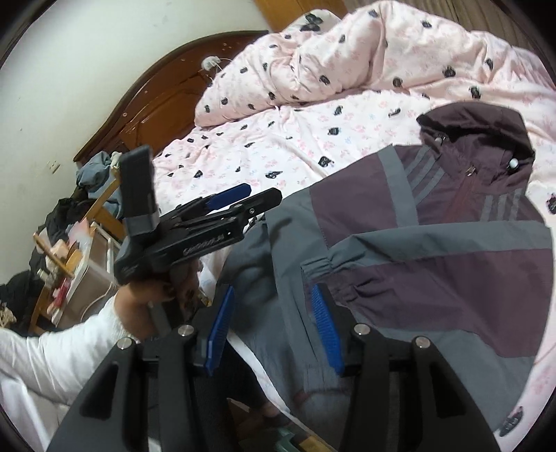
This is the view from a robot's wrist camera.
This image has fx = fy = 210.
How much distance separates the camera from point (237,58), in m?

0.642 meters.

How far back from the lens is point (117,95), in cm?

89.4 centimeters.

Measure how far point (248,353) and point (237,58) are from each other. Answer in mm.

958 millimeters.

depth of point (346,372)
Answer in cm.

6.1 centimeters.

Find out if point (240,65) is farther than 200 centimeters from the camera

No.

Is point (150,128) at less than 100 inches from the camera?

Yes.

